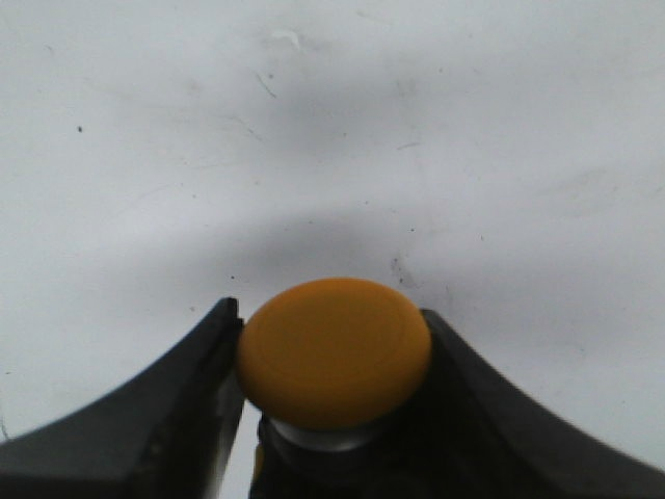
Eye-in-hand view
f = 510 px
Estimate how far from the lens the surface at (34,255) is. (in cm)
Its depth is about 21.8 cm.
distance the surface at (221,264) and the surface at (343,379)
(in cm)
14.0 cm or so.
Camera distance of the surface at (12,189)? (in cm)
Maybe 21.4 cm.
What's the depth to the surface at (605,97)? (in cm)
I'd say 21.8 cm.
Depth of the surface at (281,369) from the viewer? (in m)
0.094 m.
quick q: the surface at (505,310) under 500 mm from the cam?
Yes.
